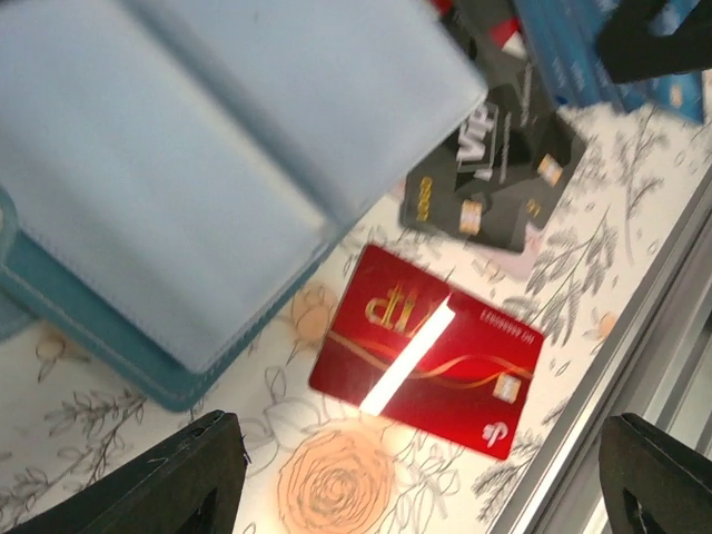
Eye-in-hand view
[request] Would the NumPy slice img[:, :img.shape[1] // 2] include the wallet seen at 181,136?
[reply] Yes.
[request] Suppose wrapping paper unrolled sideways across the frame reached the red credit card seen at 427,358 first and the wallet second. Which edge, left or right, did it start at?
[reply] Right.
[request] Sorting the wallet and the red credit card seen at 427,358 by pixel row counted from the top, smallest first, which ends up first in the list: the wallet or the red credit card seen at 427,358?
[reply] The wallet.
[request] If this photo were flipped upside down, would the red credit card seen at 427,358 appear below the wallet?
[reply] No.
